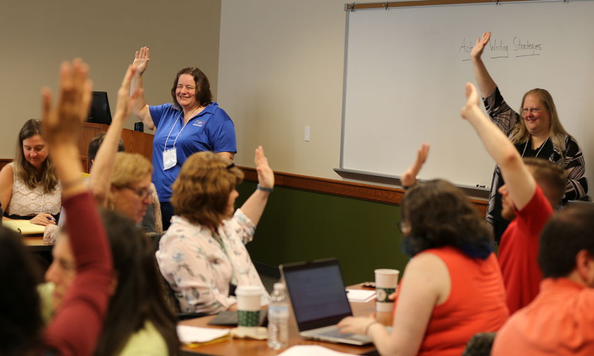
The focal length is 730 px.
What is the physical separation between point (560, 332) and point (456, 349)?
0.55 metres

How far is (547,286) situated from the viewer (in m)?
1.94

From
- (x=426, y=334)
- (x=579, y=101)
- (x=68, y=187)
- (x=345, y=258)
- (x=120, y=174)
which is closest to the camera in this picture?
(x=68, y=187)

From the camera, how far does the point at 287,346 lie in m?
2.54

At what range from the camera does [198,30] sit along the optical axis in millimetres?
7691

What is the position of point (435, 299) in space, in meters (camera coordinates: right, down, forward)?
(0.43, 0.38, 2.28)

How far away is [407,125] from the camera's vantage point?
5.67 metres

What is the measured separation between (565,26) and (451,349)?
3.15 metres

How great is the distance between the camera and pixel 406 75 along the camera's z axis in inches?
223

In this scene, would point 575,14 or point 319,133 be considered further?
point 319,133

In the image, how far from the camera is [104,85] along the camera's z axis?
724cm

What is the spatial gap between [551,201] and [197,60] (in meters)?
5.31

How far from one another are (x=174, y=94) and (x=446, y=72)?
6.77 feet

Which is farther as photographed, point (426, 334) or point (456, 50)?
point (456, 50)

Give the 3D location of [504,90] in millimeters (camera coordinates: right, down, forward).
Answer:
(1434, -601, 5062)

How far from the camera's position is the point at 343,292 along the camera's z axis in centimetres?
282

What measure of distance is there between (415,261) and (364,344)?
1.41 feet

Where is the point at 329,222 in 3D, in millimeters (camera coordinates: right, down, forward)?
(280, 387, 6357)

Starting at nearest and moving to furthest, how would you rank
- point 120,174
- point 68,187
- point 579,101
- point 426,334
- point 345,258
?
point 68,187, point 426,334, point 120,174, point 579,101, point 345,258

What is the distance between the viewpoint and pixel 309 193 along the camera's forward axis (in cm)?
653

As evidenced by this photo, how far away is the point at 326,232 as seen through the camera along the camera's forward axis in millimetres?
6388

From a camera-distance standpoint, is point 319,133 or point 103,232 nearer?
point 103,232

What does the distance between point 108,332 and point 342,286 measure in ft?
4.27
